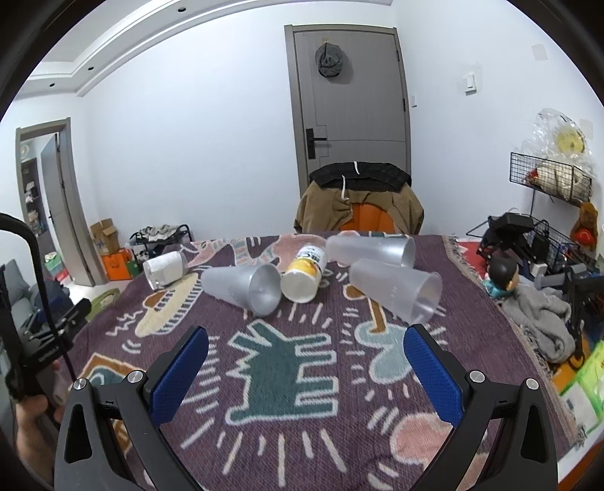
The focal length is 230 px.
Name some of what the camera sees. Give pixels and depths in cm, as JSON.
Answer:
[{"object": "doll", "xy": [502, 274], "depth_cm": 29.6}, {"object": "white-and-yellow paper cup", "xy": [304, 274], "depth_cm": 37.1}]

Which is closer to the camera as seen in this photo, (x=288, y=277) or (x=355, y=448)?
(x=355, y=448)

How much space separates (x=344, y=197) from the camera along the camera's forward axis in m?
1.07

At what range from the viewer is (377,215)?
106.6 cm

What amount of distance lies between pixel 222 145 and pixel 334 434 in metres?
1.89

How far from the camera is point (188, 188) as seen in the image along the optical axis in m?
1.74

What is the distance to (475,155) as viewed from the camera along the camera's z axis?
781 millimetres

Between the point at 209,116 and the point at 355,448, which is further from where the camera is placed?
the point at 209,116

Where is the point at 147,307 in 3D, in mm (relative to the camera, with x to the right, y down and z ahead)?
(-335, 101, 404)

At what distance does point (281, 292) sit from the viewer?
399 mm

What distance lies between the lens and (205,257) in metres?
0.58

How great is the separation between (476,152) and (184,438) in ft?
4.23

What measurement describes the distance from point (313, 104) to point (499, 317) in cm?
170.3

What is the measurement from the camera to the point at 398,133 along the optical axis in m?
1.49

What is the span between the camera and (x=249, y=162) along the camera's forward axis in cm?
165.2

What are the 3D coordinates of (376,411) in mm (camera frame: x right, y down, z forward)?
(75, 160, 201)

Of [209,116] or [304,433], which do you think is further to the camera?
[209,116]

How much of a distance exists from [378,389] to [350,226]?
973 mm
